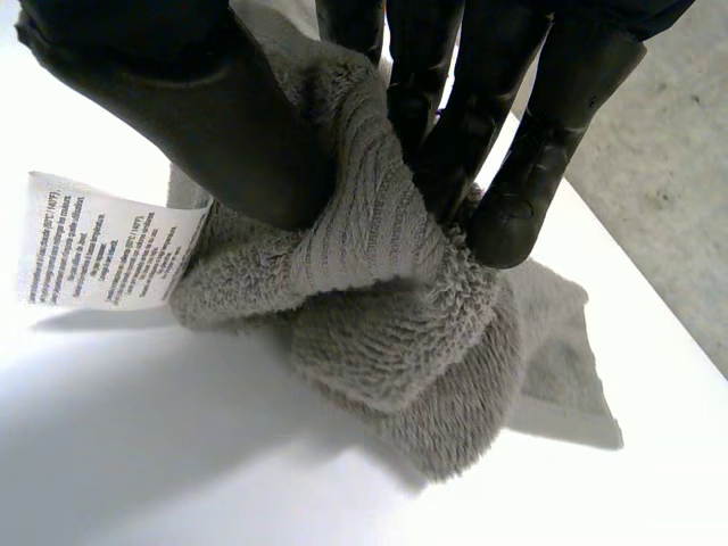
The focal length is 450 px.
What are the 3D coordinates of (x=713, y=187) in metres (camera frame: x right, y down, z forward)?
(0.424, -0.098, 0.531)

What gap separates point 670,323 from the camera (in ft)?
1.79

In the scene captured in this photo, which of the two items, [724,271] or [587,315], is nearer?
[587,315]

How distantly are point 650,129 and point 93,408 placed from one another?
658 millimetres

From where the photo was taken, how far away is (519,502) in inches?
8.54

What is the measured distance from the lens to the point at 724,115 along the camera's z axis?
51.4 centimetres

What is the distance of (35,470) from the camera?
0.408ft

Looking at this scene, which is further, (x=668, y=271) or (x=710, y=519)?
(x=668, y=271)

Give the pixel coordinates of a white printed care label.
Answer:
[104, 256]

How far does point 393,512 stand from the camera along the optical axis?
0.17m

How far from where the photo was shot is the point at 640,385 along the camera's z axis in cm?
38.1

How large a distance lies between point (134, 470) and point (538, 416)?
21.7 cm

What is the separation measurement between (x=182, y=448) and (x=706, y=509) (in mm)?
372

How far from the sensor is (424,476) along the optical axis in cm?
19.1

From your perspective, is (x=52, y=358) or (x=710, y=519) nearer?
(x=52, y=358)

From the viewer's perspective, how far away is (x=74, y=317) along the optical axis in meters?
0.15

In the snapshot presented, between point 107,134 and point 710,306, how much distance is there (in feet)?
2.18

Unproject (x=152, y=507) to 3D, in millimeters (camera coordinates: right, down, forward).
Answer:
(-62, 72, 134)
